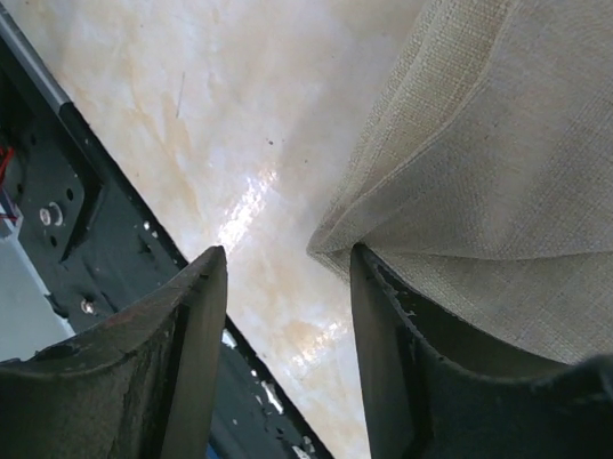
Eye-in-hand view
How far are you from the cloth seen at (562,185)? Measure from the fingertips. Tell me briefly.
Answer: Straight-line range from the fingertips to the cloth seen at (562,185): 7.7 centimetres.
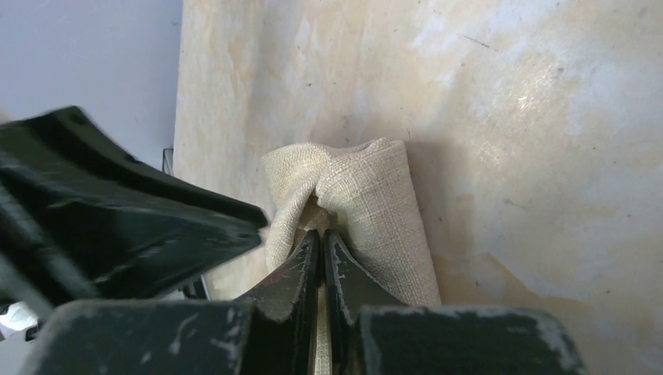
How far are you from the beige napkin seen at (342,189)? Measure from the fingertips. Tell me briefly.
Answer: Straight-line range from the fingertips to the beige napkin seen at (342,189): 4.4 centimetres.
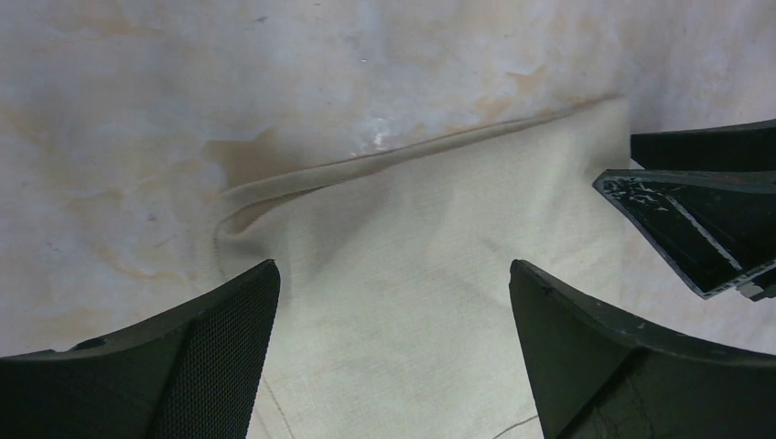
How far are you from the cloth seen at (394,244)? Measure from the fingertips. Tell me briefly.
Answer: Straight-line range from the fingertips to the cloth seen at (394,244): 6.2 centimetres.
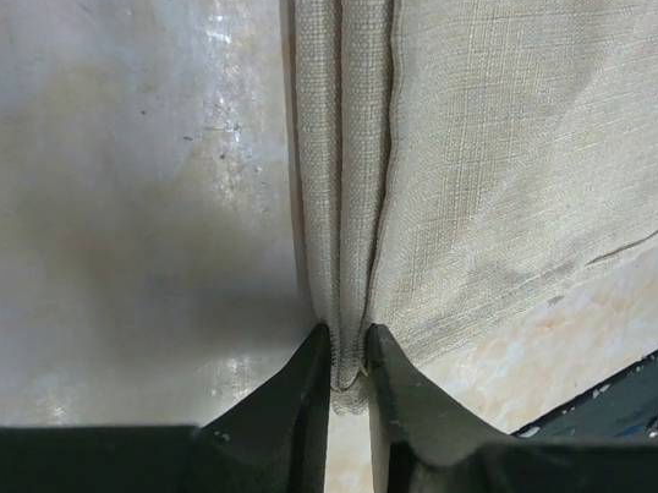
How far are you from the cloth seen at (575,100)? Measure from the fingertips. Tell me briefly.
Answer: Straight-line range from the fingertips to the cloth seen at (575,100): 10.5 centimetres.
